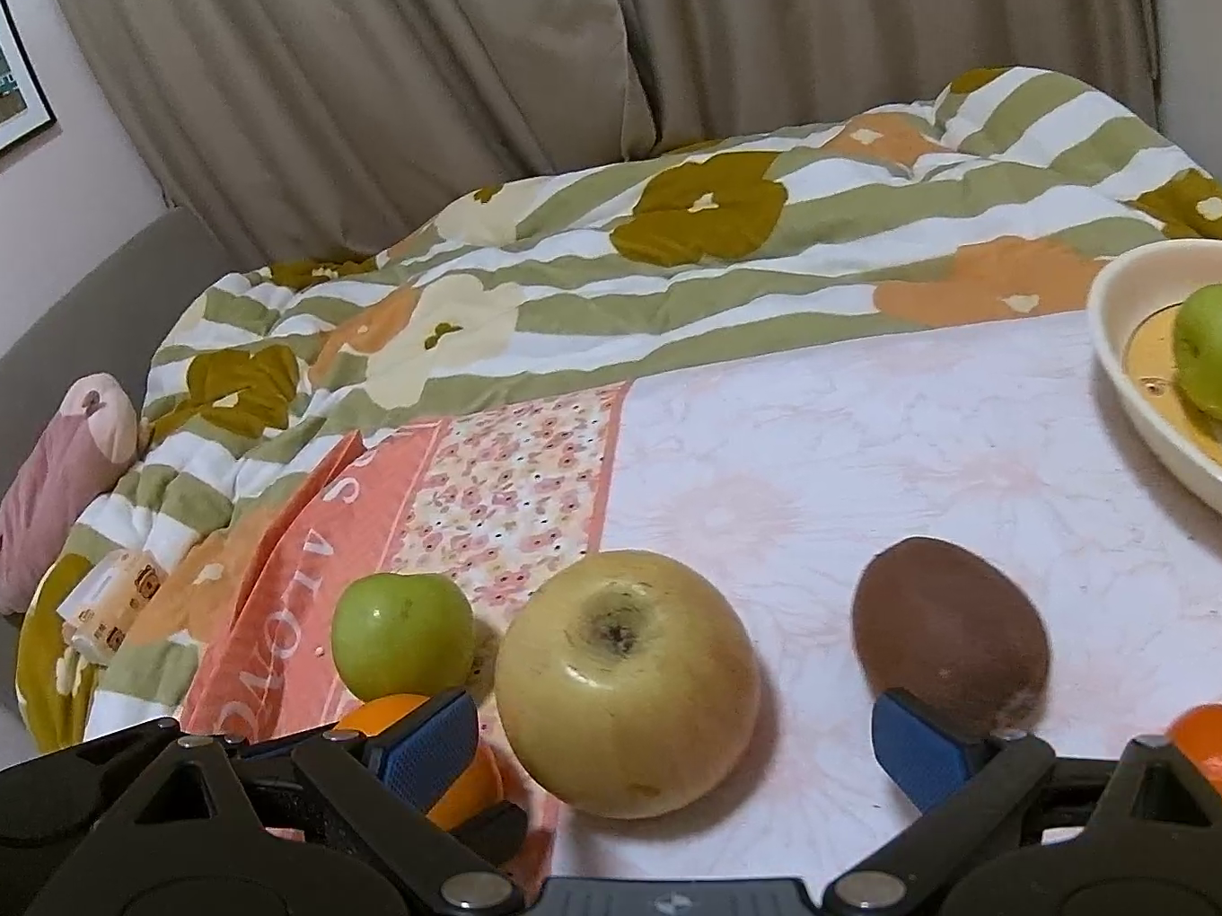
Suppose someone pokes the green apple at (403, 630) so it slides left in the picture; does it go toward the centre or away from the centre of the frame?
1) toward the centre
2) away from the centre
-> 2
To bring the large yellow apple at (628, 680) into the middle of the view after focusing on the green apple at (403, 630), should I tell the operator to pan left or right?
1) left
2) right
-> 2
